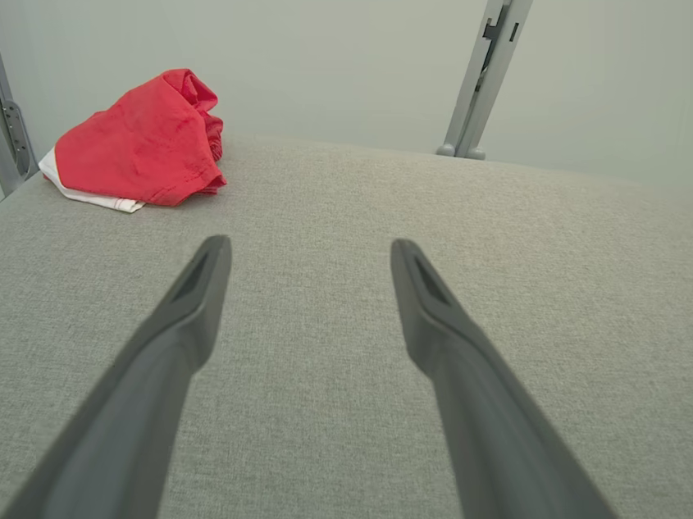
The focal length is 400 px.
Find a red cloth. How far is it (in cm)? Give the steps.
Pixel: (139, 153)
Opposite edges: (59, 171), (221, 123)
Apparent span = √((221 - 59)² + (171 - 123)²) = 169 px
Physical span ≈ 16.5 cm
Distance from the camera = focal length · physical span / apparent span = 400 · 16.5 / 169 = 39.1 cm
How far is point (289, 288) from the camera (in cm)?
29.9
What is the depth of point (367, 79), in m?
0.832
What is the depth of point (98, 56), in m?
0.822
